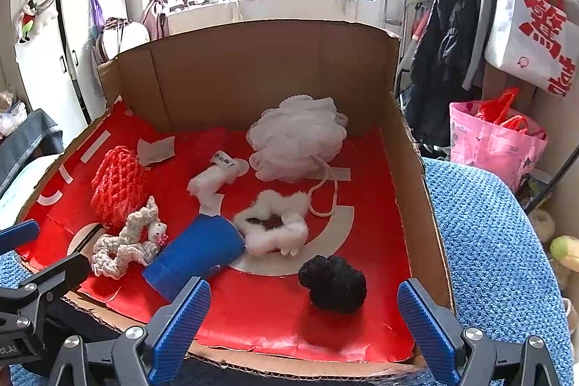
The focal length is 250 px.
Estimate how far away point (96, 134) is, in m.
0.23
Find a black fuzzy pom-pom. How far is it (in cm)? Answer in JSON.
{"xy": [333, 284], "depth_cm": 14.2}
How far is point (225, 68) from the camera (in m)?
0.24
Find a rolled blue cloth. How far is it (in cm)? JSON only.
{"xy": [196, 255], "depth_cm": 16.6}
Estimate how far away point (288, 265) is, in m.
0.18
